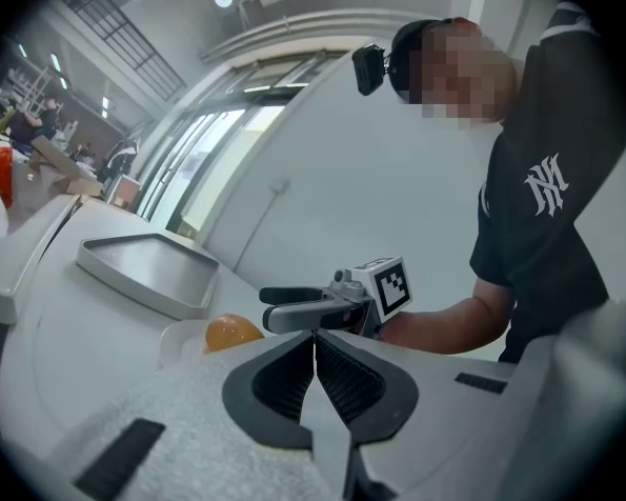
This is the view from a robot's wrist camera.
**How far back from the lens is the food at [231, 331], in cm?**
18.5 centimetres

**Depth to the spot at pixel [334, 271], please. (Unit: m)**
0.700 metres

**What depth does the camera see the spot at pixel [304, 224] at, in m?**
0.776 metres

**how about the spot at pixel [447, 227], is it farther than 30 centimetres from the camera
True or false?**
true

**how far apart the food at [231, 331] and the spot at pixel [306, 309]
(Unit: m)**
0.118 metres

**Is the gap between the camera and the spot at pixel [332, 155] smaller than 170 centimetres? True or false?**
true

